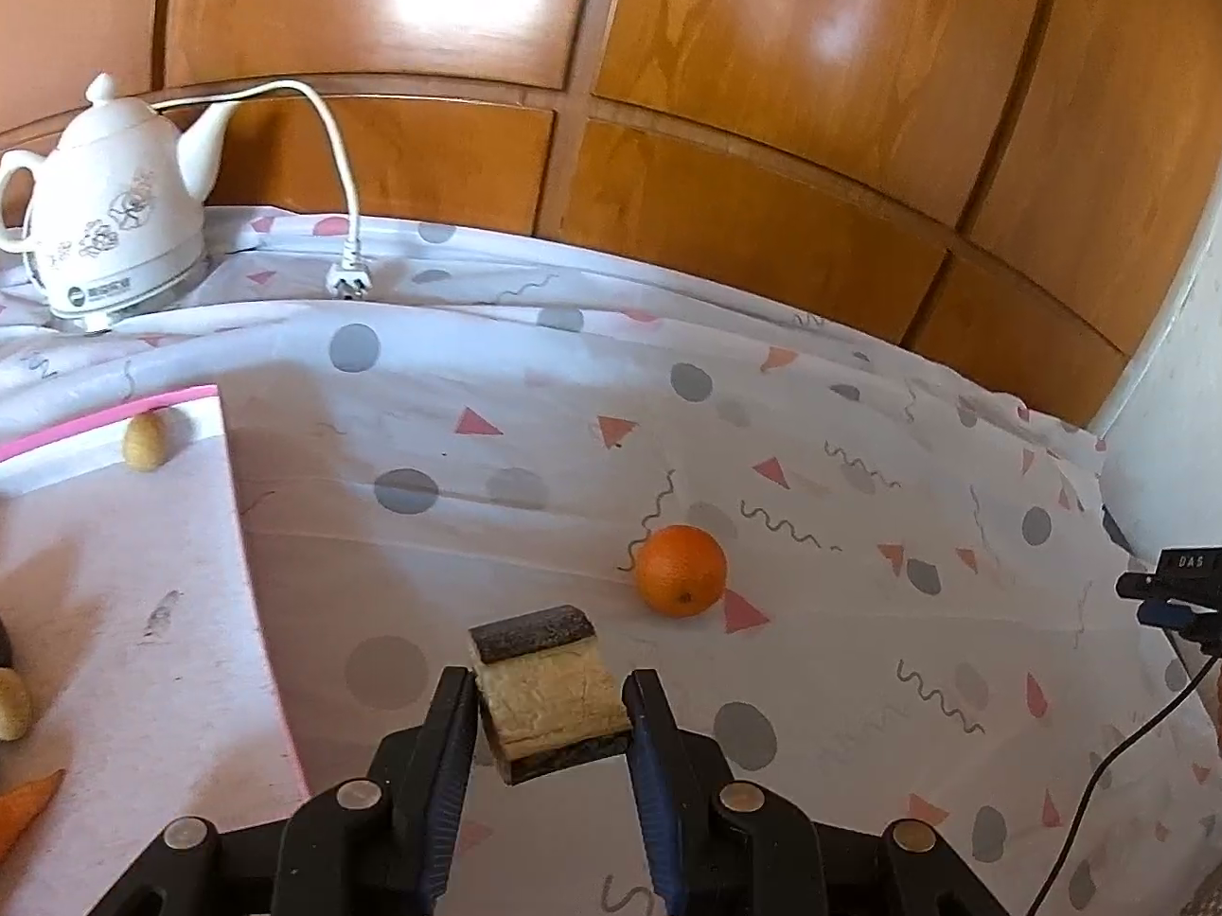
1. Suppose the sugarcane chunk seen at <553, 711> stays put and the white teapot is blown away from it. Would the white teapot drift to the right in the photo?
no
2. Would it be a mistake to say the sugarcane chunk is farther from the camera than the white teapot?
yes
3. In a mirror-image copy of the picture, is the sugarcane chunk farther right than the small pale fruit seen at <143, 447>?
no
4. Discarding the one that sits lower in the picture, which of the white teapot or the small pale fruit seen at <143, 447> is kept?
the white teapot
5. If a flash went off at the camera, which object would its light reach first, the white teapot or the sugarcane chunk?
the sugarcane chunk
